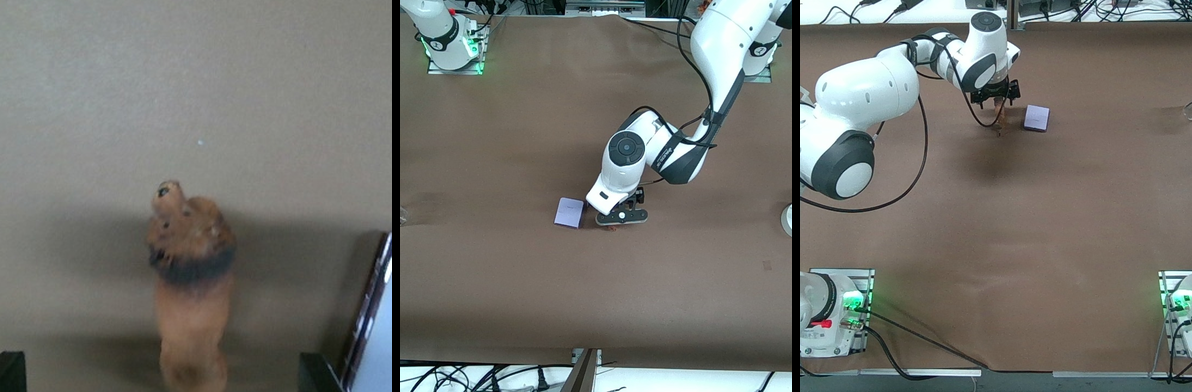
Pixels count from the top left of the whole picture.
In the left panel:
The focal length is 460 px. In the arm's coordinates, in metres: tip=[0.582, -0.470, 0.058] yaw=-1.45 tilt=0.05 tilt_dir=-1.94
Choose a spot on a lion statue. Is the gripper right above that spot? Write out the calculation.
Lion statue: at (189, 308)
Spot straight below the gripper: (164, 344)
Gap right in the picture ≈ 0.009 m
Gap up in the picture ≈ 0.017 m
Picture right, in the arm's axes = (cos(yaw), sin(yaw)) = (cos(-1.45), sin(-1.45)) = (0.121, -0.993)
Picture up, in the arm's axes = (-sin(yaw), cos(yaw)) = (0.993, 0.121)
Move = gap right * picture right + gap up * picture up = 0.009 * (0.121, -0.993) + 0.017 * (0.993, 0.121) = (0.018, -0.007) m
Goal = tip + move = (0.582, -0.470) + (0.018, -0.007) = (0.600, -0.477) m
Distance to move = sqrt(0.018^2 + (-0.007)^2) = 0.019 m
Lined up (within 0.02 m)? 0.019 < 0.02, so yes
